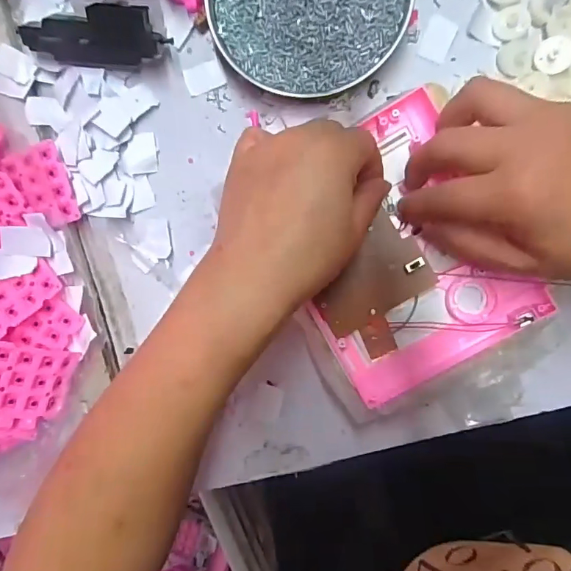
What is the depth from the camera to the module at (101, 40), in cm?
32.4
